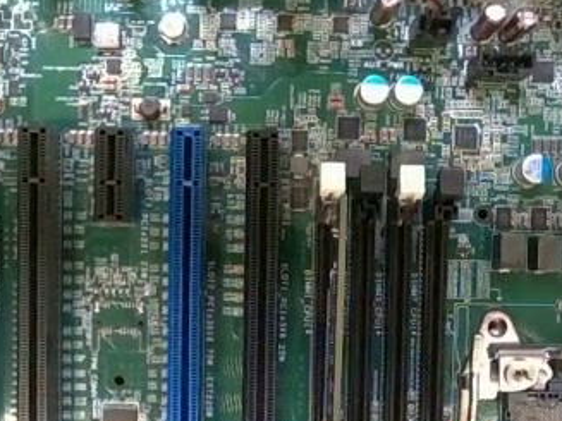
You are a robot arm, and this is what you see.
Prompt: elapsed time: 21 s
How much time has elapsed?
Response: 21 seconds have elapsed.

Prompt: In this photo, does the motherboard @ (x=143, y=370) lie less than 40 cm from the point the shot was taken from? (Y/N)
Response: Y

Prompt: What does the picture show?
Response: It shows a close-up of a green computer motherboard with black and blue expansion slots, memory slots with black and white latches, and many small electronic components.

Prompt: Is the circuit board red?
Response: No, it's green.

